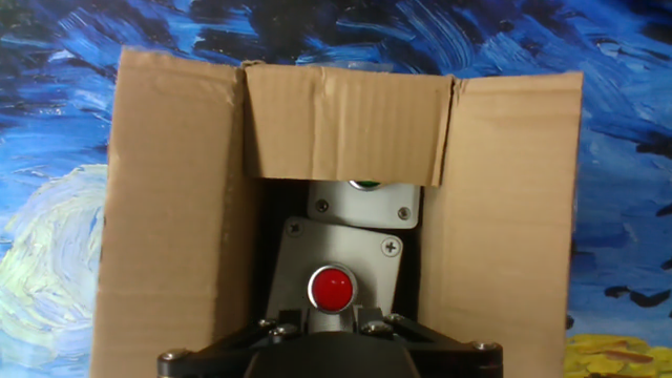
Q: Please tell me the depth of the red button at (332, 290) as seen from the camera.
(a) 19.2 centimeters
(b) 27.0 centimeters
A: b
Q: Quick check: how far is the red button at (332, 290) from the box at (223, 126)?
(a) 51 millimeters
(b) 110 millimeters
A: b
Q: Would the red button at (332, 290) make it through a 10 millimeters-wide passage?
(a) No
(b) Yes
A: a
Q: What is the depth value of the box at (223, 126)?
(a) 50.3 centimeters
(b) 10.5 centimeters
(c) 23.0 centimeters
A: c
